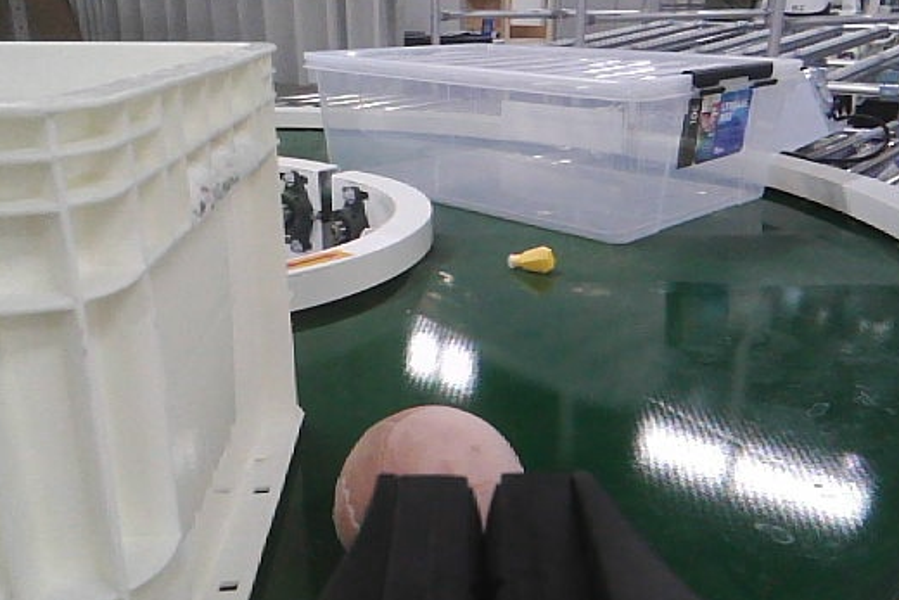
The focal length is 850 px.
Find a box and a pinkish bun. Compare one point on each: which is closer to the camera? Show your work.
Box: pixel (95, 372), depth ≈ 22.6 cm
Pinkish bun: pixel (422, 457), depth ≈ 34.9 cm
Depths: 22.6 < 34.9
Closer: box
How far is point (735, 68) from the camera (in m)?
0.945
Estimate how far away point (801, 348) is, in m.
0.635
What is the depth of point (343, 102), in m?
1.218
